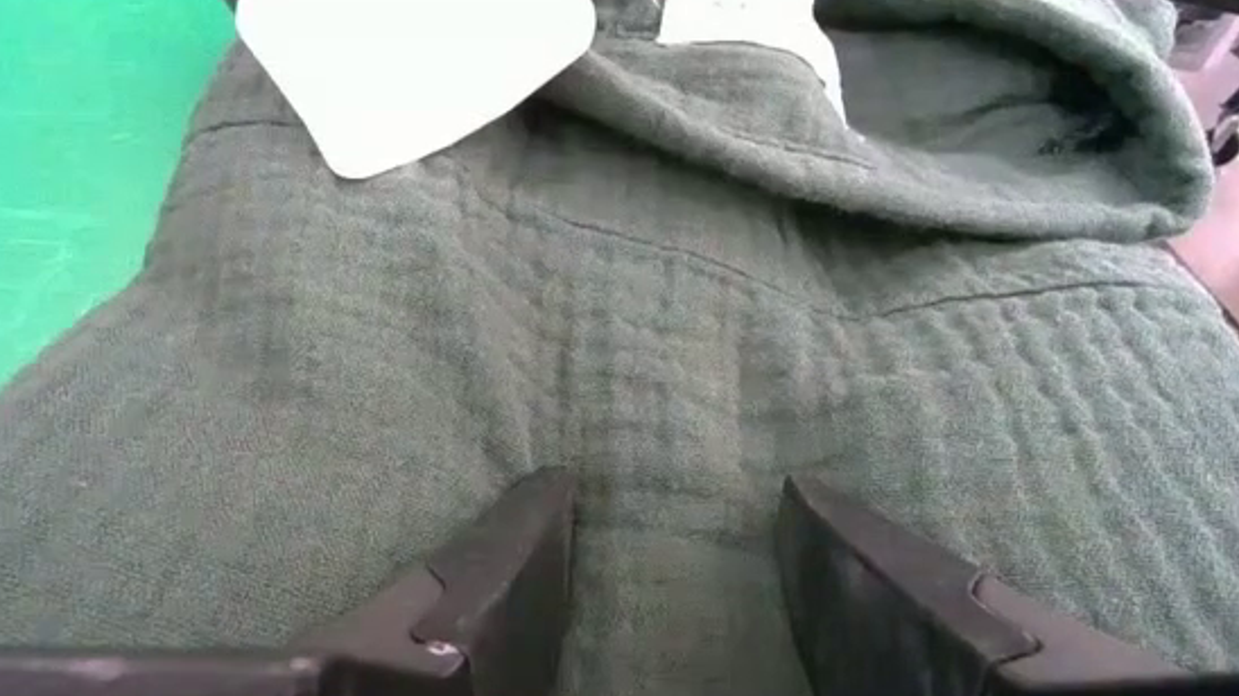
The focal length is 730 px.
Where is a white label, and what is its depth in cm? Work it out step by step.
Pixel: (405, 53)
Opposite edges: (267, 72), (559, 72)
Apparent size = 559 - 267 = 292 px
True size ≈ 5.4 cm
Distance from the camera = focal length * true size / apparent size = 730 * 5.4 / 292 = 13.5 cm
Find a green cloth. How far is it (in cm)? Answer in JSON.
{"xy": [692, 292], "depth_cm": 12.6}
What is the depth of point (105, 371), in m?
0.101
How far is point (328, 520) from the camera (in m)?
0.094
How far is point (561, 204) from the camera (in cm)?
13.5
